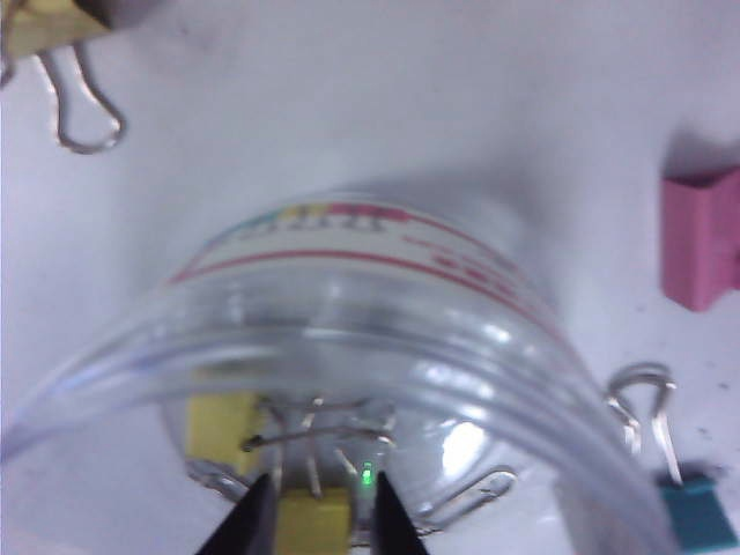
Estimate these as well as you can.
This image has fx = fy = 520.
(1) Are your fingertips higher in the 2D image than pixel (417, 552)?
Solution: yes
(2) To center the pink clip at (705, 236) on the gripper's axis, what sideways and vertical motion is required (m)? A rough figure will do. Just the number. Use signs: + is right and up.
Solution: 0.07, 0.04
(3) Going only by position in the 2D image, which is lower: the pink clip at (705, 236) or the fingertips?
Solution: the fingertips
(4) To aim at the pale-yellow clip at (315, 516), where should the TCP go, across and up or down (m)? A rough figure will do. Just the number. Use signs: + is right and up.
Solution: -0.01, -0.04
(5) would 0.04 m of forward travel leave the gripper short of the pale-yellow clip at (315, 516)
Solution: no
